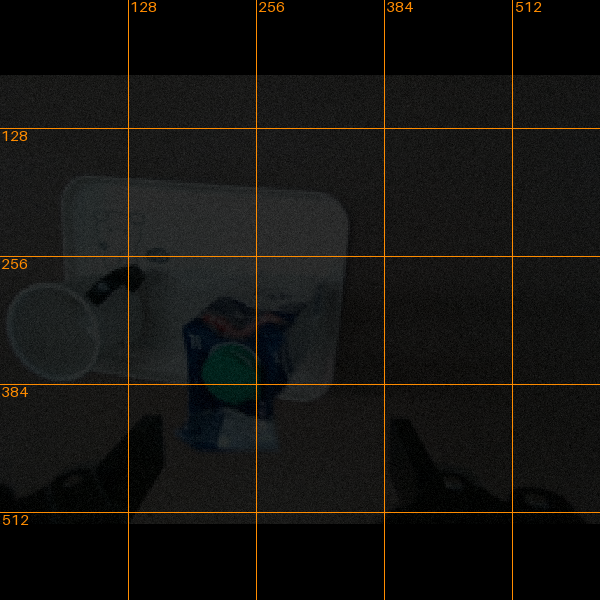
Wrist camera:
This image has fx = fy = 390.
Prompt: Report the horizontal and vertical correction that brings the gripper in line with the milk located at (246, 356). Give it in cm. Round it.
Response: left: 2cm, up: 1cm

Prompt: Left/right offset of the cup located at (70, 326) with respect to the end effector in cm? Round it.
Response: left: 24cm

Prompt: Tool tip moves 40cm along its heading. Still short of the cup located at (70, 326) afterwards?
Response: no

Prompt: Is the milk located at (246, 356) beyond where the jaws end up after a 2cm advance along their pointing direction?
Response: yes

